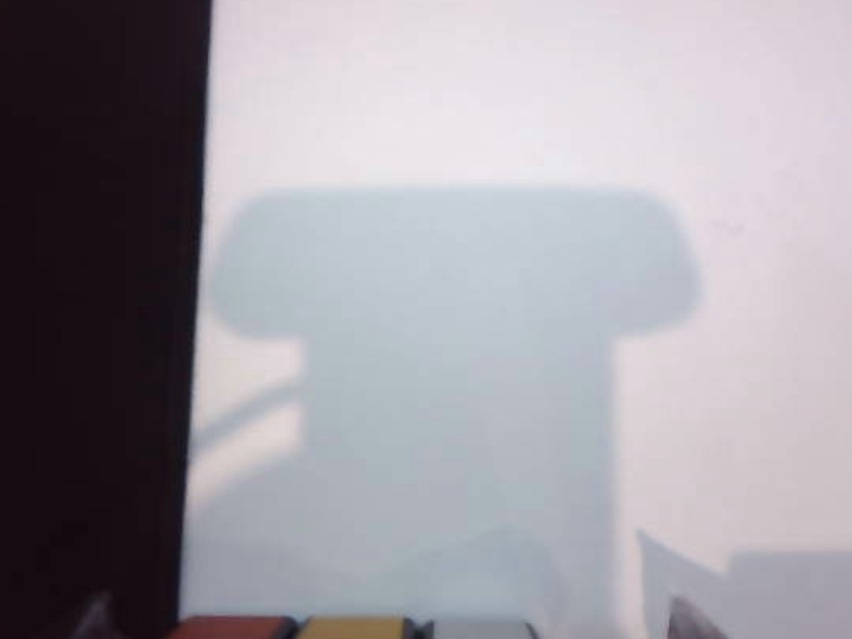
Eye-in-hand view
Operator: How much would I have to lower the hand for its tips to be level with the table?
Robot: 1.0 inches
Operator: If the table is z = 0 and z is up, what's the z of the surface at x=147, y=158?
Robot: 0.0 inches
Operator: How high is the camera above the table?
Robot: 4.9 inches
